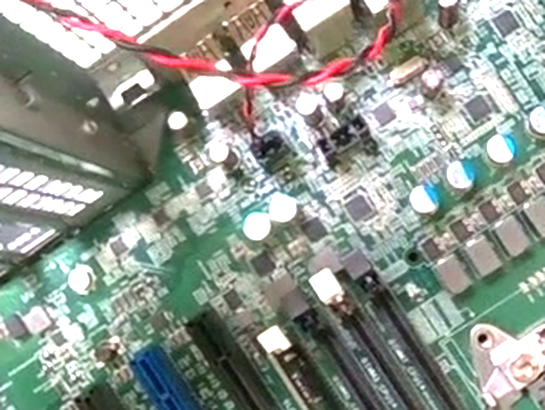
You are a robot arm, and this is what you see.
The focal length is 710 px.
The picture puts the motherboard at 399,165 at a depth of two hundred sixteen millimetres.
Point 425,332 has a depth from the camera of two hundred nine millimetres.
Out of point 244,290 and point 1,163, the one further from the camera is point 244,290.
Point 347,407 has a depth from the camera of two hundred ten millimetres.
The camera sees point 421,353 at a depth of two hundred four millimetres.
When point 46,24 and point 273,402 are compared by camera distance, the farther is point 273,402.
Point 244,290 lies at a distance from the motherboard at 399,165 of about sixty-one millimetres.
